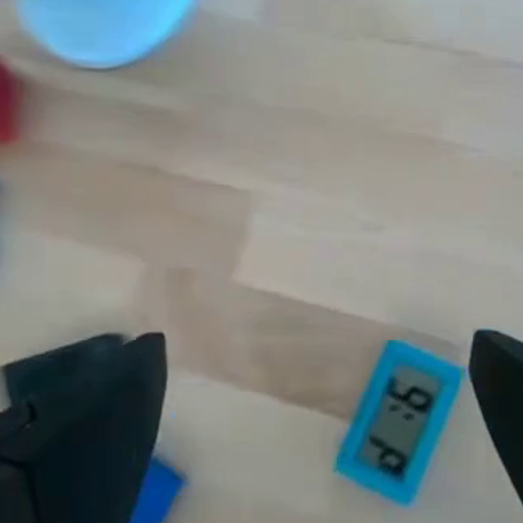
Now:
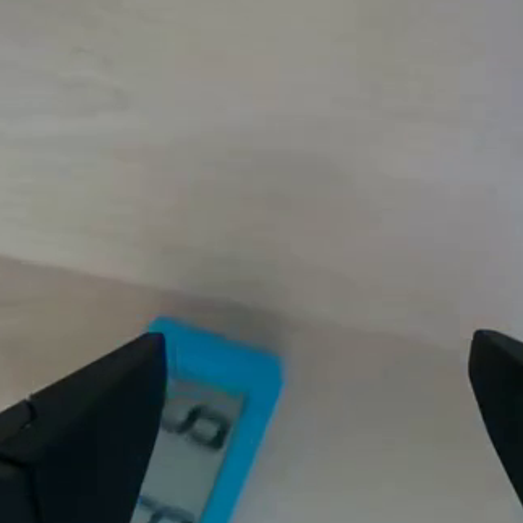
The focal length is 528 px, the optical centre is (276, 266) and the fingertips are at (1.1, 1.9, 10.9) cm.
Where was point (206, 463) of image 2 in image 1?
[416, 421]
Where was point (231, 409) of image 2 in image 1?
[432, 390]
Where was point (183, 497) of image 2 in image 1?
[402, 441]
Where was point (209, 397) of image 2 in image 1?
[420, 382]
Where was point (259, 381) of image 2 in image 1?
[448, 377]
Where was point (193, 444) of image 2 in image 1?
[409, 407]
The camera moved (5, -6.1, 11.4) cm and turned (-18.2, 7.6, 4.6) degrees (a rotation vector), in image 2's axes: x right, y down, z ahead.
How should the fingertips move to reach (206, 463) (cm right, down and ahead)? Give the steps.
Same point in image 1: (416, 421)
Lens distortion: small
Without the rotation = (416, 421) rotated by (18.2, -7.6, -4.6) degrees = (344, 239)
Parallax in y = 239 - 463 = -224 px
Pixels from centre = 239 - 266 = -27 px
Depth = (focal length * move down - pixels from centre * move ahead) / parallax = (528 * (-6.1) - (-27) * 11.4) / (-224) = (-3220.8 - (-307.8)) / (-224) = -2913 / (-224) = 13.0 cm
Right of the camera = (x - centre x) * depth / focal length = (206 - 276) * 13.0 / 528 = -1.7 cm
Down from the camera = (y - centre y) * depth / focal length = (463 - 266) * 13.0 / 528 = 4.9 cm
From the fingertips = (right, down, depth) - fingertips = (-1.7, 4.9, 13.0) - (1.1, 1.9, 10.9) = (-2.8, 3.0, 2.1) cm
Would the fingertips close on that exact spot? no
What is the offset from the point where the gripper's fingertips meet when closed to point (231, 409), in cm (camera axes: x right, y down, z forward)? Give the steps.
Same point in image 1: (432, 390)
Lens distortion: small
Without the rotation = (432, 390) rotated by (18.2, -7.6, -4.6) degrees = (358, 209)
Parallax in y = 209 - 409 = -200 px
Pixels from centre = 209 - 266 = -57 px
Depth = (focal length * move down - pixels from centre * move ahead) / parallax = (528 * (-6.1) - (-57) * 11.4) / (-200) = (-3220.8 - (-649.8)) / (-200) = -2571 / (-200) = 12.9 cm
Right of the camera = (x - centre x) * depth / focal length = (231 - 276) * 12.9 / 528 = -1.1 cm
Down from the camera = (y - centre y) * depth / focal length = (409 - 266) * 12.9 / 528 = 3.5 cm
From the fingertips = (right, down, depth) - fingertips = (-1.1, 3.5, 12.9) - (1.1, 1.9, 10.9) = (-2.2, 1.6, 2.0) cm
Would the fingertips close on that exact spot? no
